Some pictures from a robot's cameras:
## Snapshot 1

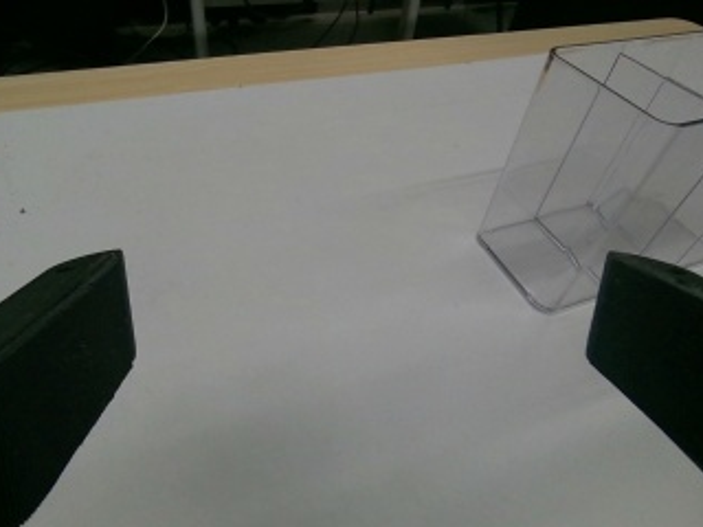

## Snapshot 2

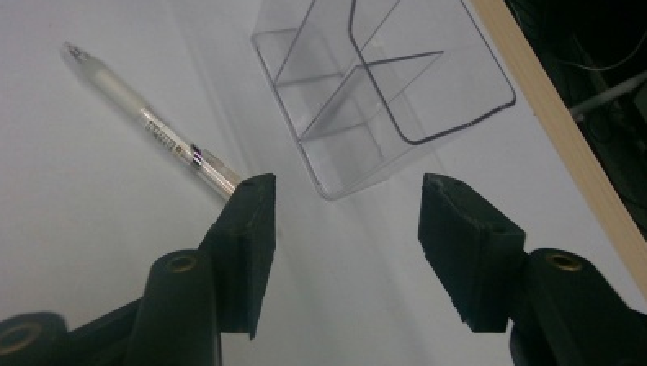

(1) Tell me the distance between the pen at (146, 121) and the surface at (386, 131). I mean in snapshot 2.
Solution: ~12.6 centimetres
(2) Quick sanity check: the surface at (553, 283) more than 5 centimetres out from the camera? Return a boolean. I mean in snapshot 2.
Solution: True
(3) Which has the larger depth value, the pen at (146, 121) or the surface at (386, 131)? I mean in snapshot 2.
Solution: The pen at (146, 121)
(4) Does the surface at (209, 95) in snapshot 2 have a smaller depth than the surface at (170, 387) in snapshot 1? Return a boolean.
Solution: False
